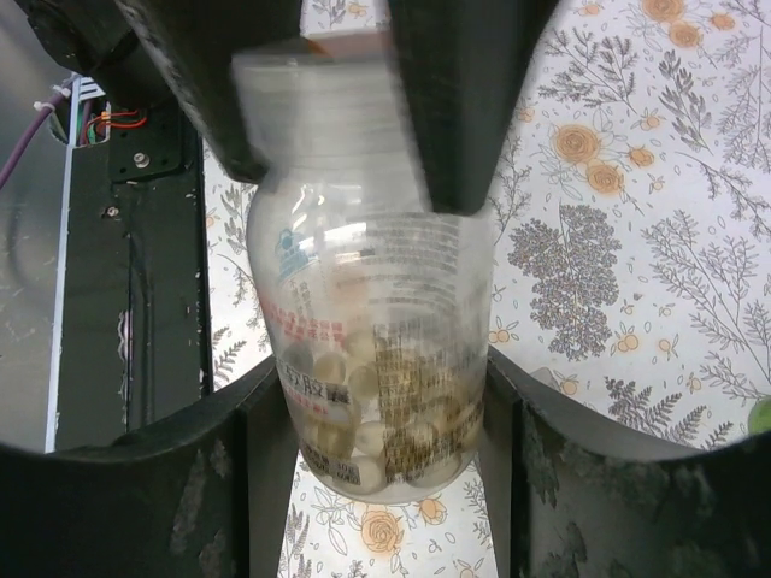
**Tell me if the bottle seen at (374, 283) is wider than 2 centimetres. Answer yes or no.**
Yes.

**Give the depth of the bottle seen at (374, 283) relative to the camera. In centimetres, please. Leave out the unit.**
7.8

